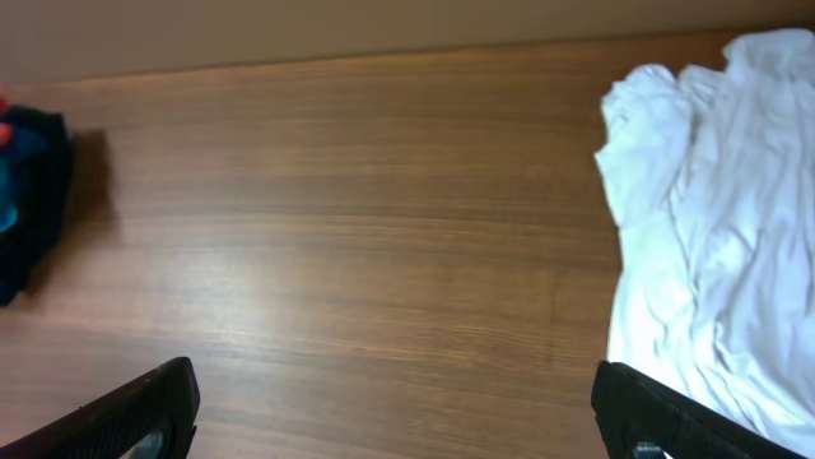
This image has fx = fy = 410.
<question>Left or right: where is the white cloth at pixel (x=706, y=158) relative to the jaws?</question>
<answer>I'd say right.</answer>
<question>The white cloth — depth? (Unit: centimeters)</question>
<answer>Roughly 40.7 centimeters.</answer>
